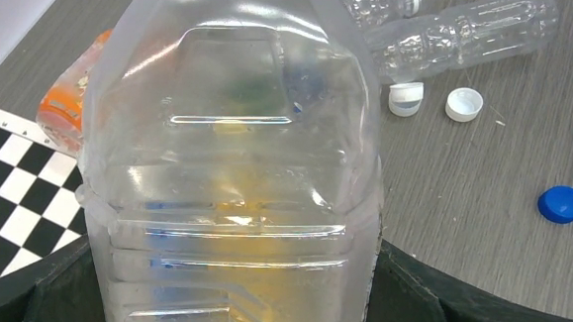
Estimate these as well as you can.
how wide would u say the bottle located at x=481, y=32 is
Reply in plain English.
Somewhere near 5.8 centimetres.
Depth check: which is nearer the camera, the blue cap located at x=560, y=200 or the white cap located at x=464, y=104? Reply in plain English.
The blue cap is closest.
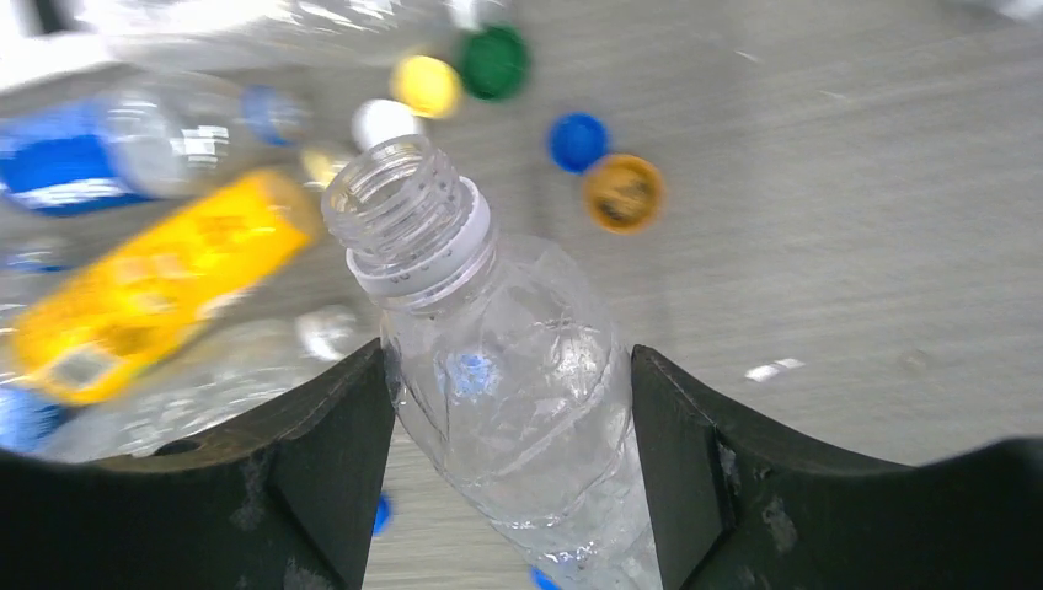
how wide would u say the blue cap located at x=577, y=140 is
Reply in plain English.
Somewhere near 3.1 centimetres.
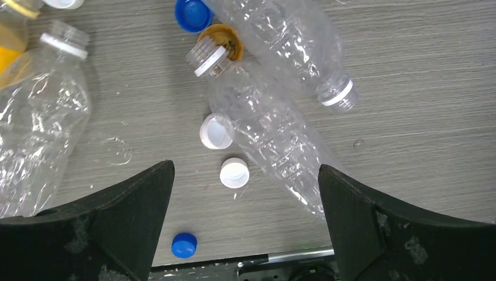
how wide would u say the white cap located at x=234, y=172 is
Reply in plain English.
Somewhere near 3.0 centimetres.
